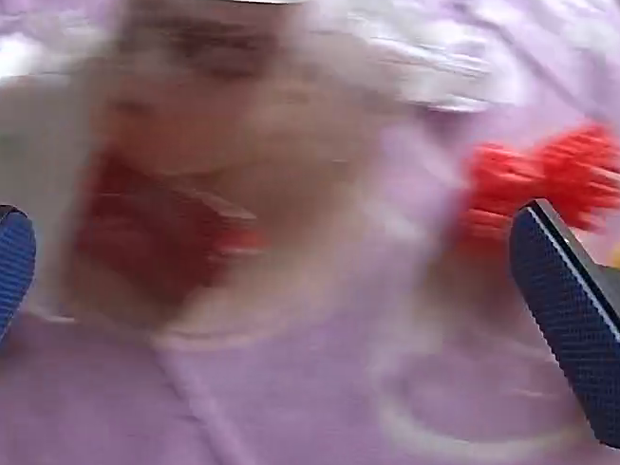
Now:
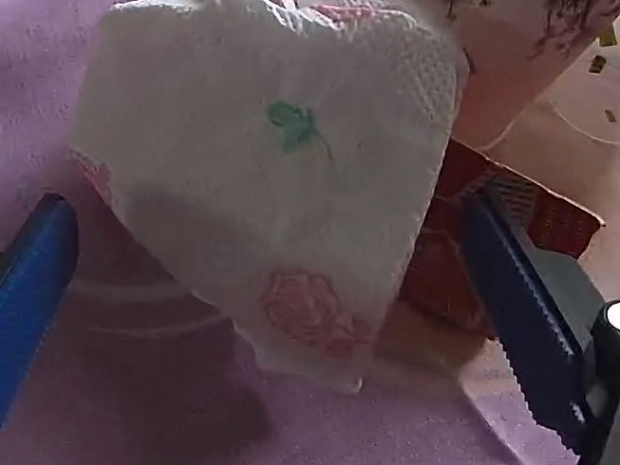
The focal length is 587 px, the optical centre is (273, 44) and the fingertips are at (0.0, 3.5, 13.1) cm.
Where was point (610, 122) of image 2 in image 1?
[328, 143]
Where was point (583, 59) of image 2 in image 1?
[267, 95]
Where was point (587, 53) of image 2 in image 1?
[266, 90]
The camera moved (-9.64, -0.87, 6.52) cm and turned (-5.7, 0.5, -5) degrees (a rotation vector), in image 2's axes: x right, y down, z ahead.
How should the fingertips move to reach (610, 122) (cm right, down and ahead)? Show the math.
Match in image 1: (328, 143)
Lens distortion: too large to triangulate
Depth ≈ 17.3 cm
Right of the camera ≈ 11.4 cm
Down from the camera ≈ 2.6 cm
From the fingertips = (right, down, depth) - fingertips = (11.4, 2.6, 17.3) - (0.0, 3.5, 13.1) = (11.4, -0.9, 4.2) cm
Between the fingers? no
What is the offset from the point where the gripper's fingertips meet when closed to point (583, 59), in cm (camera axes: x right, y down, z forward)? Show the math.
Match in image 1: (267, 95)
Lens distortion: too large to triangulate
Depth ≈ 16.2 cm
Right of the camera ≈ 9.5 cm
Down from the camera ≈ 0.5 cm
From the fingertips = (right, down, depth) - fingertips = (9.5, 0.5, 16.2) - (0.0, 3.5, 13.1) = (9.5, -3.0, 3.1) cm
Between the fingers? no
